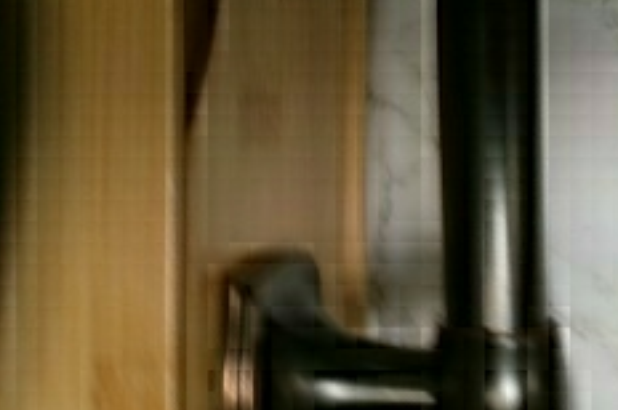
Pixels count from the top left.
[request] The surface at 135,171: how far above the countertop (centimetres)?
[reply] 13.3 cm
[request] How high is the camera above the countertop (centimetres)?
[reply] 25.4 cm
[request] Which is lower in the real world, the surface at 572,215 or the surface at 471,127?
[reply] The surface at 572,215
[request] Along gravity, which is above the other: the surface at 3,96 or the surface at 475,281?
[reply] The surface at 3,96
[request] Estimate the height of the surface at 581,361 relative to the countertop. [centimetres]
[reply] 0.0 cm
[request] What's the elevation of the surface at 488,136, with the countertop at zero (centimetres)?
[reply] 9.2 cm
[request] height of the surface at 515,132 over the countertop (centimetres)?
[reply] 9.0 cm
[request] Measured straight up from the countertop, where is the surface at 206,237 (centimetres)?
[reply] 11.9 cm
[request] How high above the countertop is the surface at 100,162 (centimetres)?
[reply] 13.4 cm
